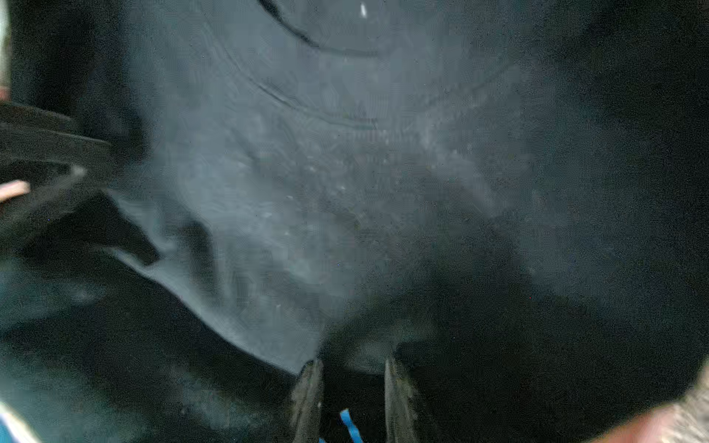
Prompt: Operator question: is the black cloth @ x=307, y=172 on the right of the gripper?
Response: Nope.

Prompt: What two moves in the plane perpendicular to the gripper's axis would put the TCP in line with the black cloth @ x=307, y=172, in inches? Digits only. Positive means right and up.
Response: (-0.7, 2.4)

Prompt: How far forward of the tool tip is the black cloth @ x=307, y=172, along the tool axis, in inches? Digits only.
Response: 1.4

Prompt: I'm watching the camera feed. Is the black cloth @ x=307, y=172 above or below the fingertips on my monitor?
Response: Above.

